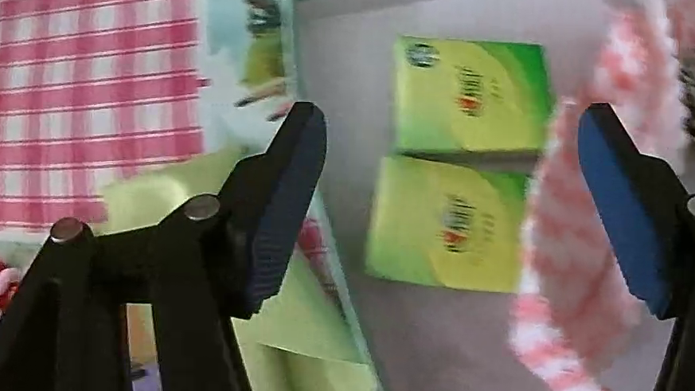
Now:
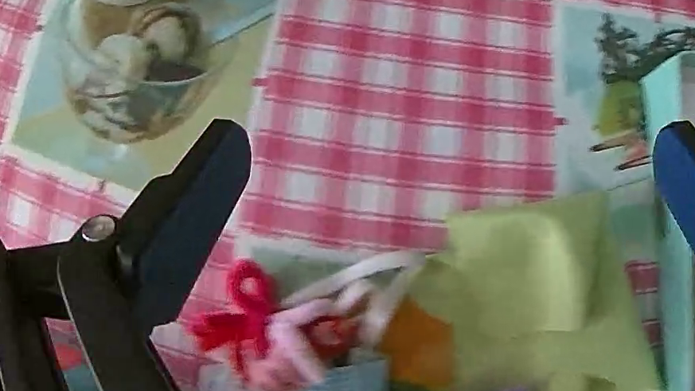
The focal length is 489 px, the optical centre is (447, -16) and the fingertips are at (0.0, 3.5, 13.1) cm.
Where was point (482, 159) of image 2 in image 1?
[135, 132]
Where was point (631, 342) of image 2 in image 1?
[308, 308]
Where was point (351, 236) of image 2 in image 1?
[48, 219]
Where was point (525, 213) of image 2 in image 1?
[158, 177]
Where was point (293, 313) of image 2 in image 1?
out of view
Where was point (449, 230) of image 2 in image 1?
[104, 202]
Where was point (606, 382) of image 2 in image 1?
[289, 352]
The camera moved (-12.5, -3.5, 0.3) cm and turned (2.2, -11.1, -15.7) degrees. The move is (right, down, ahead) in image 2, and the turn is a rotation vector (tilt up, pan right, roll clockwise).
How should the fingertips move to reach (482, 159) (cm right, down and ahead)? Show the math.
Same point in image 1: (135, 132)
Lens distortion: too large to triangulate
Depth by eye: about 18.7 cm
Right of the camera: about 1.4 cm
Down from the camera: about 7.0 cm
From the fingertips = (right, down, depth) - fingertips = (1.4, 7.0, 18.7) - (0.0, 3.5, 13.1) = (1.4, 3.5, 5.6) cm
If I closed now, would that point be between the fingertips? no
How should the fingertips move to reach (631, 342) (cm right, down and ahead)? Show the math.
Same point in image 1: (308, 308)
Lens distortion: too large to triangulate
Depth by eye: about 14.3 cm
Right of the camera: about 7.2 cm
Down from the camera: about 13.9 cm
From the fingertips = (right, down, depth) - fingertips = (7.2, 13.9, 14.3) - (0.0, 3.5, 13.1) = (7.2, 10.4, 1.2) cm
If I closed now, would that point be between the fingertips? no
